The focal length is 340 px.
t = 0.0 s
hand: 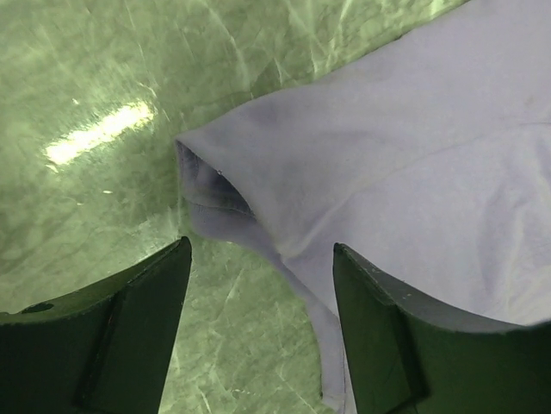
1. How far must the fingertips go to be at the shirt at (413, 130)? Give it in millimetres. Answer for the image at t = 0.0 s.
~128 millimetres
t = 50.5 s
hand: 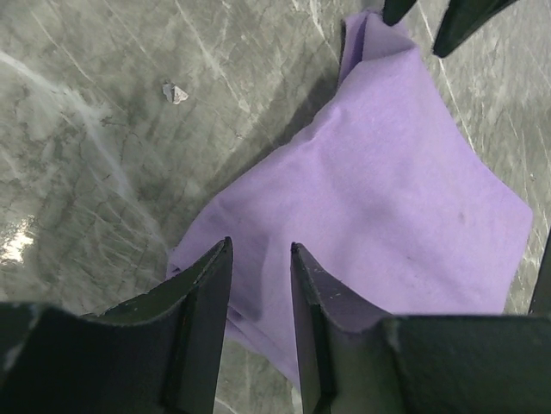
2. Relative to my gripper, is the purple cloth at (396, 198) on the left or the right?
right
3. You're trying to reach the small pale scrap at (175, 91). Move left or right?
left
